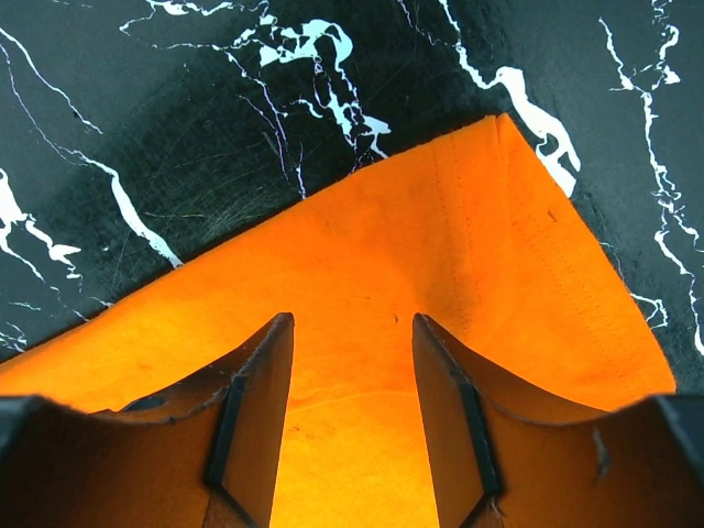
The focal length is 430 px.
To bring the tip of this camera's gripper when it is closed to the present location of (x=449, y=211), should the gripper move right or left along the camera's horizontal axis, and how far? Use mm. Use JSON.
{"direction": "right", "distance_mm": 34}

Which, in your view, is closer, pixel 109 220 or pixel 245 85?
pixel 245 85

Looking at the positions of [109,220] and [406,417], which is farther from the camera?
[406,417]

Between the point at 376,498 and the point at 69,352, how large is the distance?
158 millimetres

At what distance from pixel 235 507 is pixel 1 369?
177 millimetres

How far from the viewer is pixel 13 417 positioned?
0.03m

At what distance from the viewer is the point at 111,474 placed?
46 mm

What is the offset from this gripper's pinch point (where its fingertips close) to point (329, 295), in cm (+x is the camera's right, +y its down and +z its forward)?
(-0.9, -0.9, 2.1)

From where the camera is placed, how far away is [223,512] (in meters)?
0.07

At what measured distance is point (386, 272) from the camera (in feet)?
0.53

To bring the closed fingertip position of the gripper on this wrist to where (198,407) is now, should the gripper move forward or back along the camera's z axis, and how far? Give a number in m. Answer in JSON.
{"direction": "back", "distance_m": 0.077}

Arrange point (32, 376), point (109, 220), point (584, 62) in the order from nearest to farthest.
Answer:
point (584, 62) < point (109, 220) < point (32, 376)

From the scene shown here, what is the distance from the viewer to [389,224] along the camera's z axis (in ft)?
0.51

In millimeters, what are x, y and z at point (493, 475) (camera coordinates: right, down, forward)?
(21, 31, 65)

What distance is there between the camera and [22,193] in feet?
0.54

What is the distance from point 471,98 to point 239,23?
3.19 inches

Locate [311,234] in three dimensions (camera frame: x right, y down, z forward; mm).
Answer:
(-16, -12, 159)

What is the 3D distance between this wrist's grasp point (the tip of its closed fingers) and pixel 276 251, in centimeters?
4.1

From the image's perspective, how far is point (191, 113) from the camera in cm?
15.2

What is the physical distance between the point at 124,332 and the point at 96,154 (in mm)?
71

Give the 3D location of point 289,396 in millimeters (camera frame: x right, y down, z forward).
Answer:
(-30, 57, 192)

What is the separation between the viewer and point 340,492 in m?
0.21

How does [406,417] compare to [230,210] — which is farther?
[406,417]

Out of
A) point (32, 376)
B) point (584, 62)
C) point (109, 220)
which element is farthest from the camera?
point (32, 376)

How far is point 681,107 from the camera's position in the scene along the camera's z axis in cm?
14.4

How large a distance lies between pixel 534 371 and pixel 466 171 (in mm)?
93

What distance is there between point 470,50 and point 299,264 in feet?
0.31
